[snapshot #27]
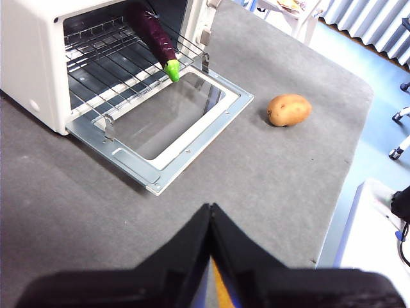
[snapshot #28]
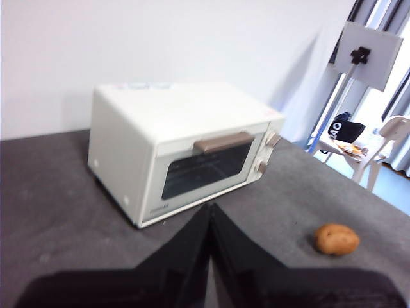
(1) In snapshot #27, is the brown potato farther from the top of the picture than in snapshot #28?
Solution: no
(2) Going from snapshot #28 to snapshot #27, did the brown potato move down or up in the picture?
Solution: up
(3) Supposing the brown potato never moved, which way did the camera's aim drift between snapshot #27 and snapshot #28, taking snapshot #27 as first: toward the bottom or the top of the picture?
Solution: the top
